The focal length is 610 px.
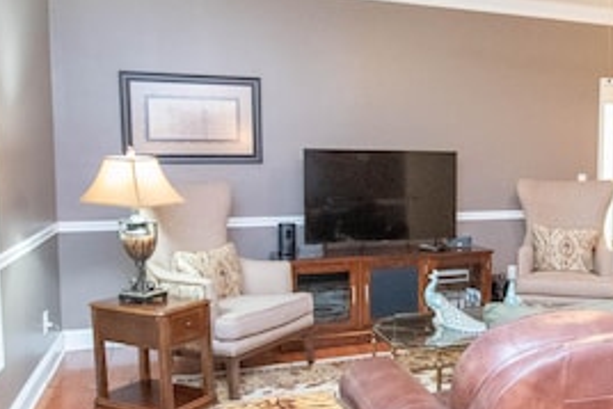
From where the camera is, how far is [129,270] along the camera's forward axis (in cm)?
441

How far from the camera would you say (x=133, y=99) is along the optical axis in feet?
14.2

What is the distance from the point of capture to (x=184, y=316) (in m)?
3.22

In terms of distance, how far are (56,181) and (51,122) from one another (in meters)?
0.37

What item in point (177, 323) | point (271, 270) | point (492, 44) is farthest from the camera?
point (492, 44)

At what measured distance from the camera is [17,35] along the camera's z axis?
3.45 meters

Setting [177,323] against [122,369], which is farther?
[122,369]

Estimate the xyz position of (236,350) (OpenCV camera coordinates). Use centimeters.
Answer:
(-32, 75, 336)

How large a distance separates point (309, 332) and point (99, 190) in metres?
1.41

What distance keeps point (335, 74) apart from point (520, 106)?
157 centimetres

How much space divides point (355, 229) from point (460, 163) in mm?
1083

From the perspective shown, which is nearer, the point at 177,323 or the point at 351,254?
the point at 177,323

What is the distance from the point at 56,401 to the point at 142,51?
7.11 ft

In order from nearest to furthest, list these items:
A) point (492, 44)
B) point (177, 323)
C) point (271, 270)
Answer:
point (177, 323)
point (271, 270)
point (492, 44)

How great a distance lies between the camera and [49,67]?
4.22m

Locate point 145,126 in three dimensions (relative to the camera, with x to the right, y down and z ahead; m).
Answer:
(-0.99, -0.52, 4.38)

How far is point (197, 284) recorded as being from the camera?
11.5 feet

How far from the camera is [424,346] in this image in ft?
8.57

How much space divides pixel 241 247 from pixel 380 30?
1.89 meters

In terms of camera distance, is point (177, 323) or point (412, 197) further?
point (412, 197)

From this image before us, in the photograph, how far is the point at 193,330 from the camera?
327 centimetres

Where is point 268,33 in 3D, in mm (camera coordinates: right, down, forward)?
(-215, -1208, 4445)

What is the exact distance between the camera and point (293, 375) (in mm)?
3696
